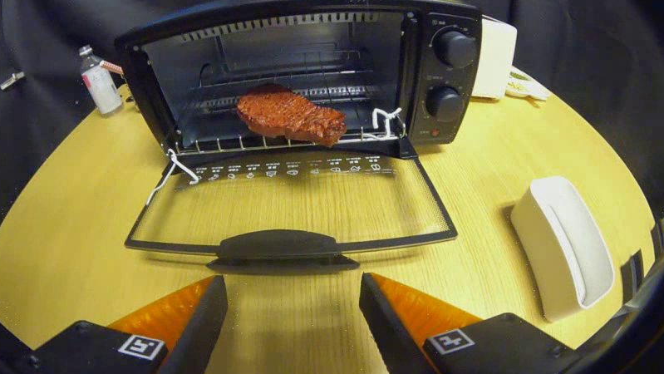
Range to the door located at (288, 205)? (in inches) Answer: It's 10in away.
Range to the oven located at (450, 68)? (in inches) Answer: It's 8in away.
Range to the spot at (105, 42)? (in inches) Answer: It's 19in away.
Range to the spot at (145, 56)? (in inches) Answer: It's 7in away.
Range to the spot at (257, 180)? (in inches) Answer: It's 11in away.
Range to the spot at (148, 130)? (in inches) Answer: It's 15in away.
